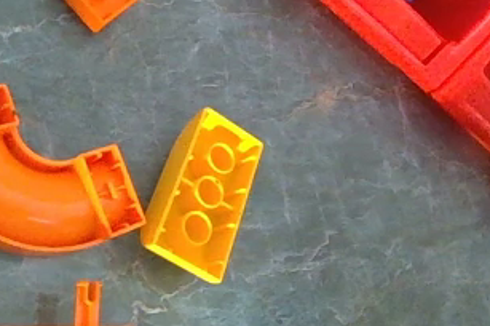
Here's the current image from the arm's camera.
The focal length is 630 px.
Prompt: In a horizontally flipped copy of this photo, is the yellow brick at (205, 194) to the left or right of the orange arch at (11, 182)?
Response: Left

Prompt: Suppose the orange arch at (11, 182) gets towed away from the yellow brick at (205, 194). Which side of the orange arch at (11, 182) is at the back, right or left?
Response: Right

